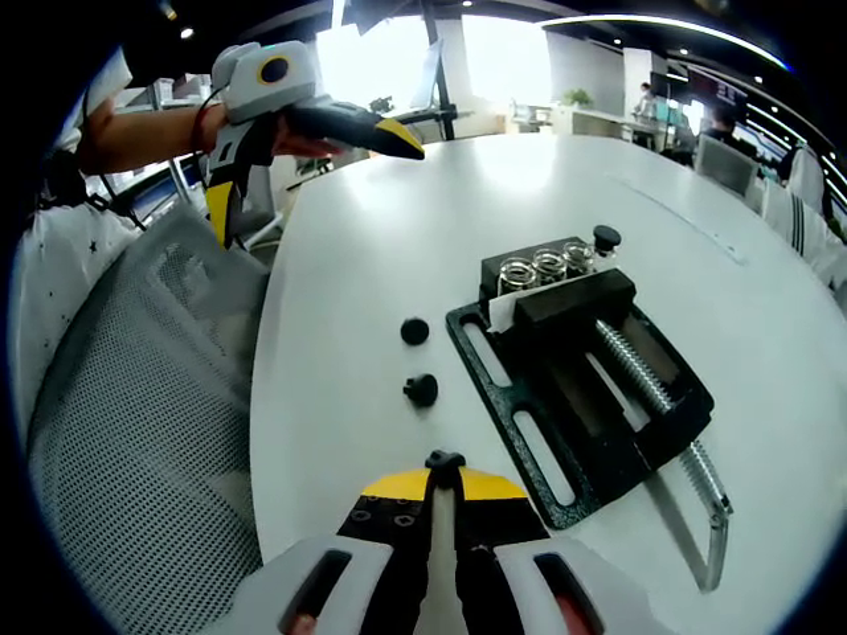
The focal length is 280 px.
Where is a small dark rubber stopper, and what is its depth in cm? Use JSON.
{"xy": [421, 389], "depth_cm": 15.1}
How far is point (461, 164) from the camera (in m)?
0.468
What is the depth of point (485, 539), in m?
0.058
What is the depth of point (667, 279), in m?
0.200
